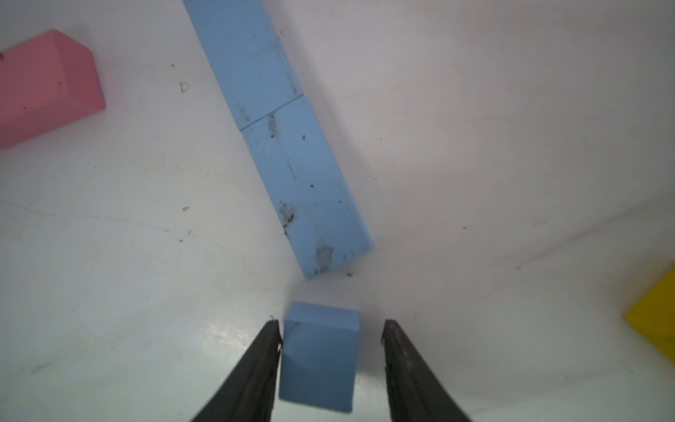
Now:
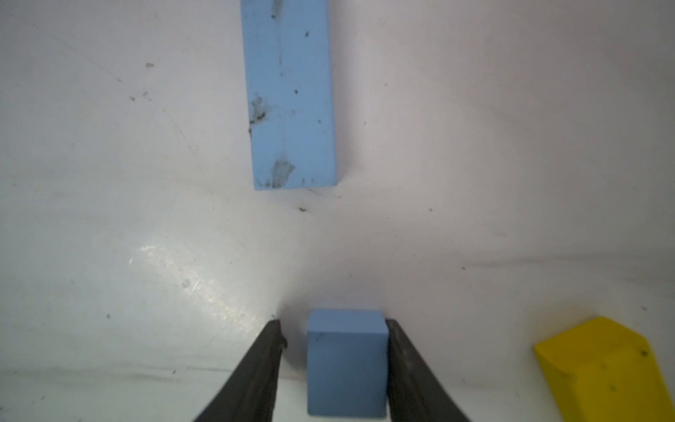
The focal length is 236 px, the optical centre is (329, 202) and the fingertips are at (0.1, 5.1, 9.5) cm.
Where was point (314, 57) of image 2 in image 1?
[316, 152]
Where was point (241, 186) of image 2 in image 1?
[291, 277]
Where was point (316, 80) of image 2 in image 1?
[324, 169]
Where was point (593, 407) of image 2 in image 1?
out of view
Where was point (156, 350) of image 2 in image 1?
out of view
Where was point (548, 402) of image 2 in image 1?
[667, 367]
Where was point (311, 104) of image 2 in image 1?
[328, 191]
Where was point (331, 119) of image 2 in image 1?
[349, 195]
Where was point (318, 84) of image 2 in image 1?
[327, 173]
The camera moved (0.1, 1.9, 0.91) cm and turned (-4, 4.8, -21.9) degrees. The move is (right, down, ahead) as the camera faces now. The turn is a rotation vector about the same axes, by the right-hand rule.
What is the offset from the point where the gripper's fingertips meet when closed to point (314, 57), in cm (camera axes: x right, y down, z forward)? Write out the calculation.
In image 1: (316, 152)
Lens distortion: small, but non-square pixels can throw off triangulation
Depth by eye ≈ 7.8 cm
Right of the camera ≈ -0.5 cm
Down from the camera ≈ -4.5 cm
From the fingertips = (right, down, depth) − fingertips = (-0.5, -4.5, 7.8) − (0.1, 5.1, 9.5) = (-0.6, -9.6, -1.7) cm
Between the fingers? no
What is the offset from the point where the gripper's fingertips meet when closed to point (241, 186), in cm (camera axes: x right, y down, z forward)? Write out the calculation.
In image 1: (291, 277)
Lens distortion: small, but non-square pixels can throw off triangulation
Depth by eye ≈ 9.4 cm
Right of the camera = (x − centre x) × depth ÷ focal length = (241 − 329) × 9.4 ÷ 236 = -3.5 cm
Down from the camera = (y − centre y) × depth ÷ focal length = (186 − 202) × 9.4 ÷ 236 = -0.6 cm
From the fingertips = (right, down, depth) − fingertips = (-3.5, -0.6, 9.4) − (0.1, 5.1, 9.5) = (-3.6, -5.7, -0.1) cm
Between the fingers? no
